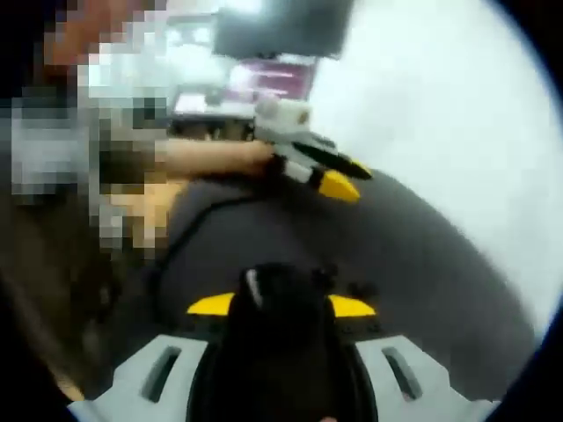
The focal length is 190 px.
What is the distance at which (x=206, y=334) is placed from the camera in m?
0.062

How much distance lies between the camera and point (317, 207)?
286 mm

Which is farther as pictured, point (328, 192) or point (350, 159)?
point (350, 159)

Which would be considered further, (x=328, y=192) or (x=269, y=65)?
(x=269, y=65)

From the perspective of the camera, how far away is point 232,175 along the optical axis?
327 mm

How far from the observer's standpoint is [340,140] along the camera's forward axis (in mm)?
1244

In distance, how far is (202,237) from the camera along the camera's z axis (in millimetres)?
176

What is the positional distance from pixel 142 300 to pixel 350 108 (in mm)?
1384

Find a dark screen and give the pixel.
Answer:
[281,31]

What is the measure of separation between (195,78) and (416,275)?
284.6 cm

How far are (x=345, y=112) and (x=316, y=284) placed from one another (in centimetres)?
135.0

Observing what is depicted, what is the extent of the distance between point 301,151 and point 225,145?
0.132 m

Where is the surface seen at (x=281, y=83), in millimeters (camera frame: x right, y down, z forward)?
(-2, -507, 610)

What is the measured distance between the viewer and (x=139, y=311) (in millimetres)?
90

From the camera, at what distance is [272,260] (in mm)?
169

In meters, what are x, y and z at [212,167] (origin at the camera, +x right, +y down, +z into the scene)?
(-0.121, -0.077, 0.299)

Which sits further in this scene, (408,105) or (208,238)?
(408,105)

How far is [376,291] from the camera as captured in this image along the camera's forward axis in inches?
5.85
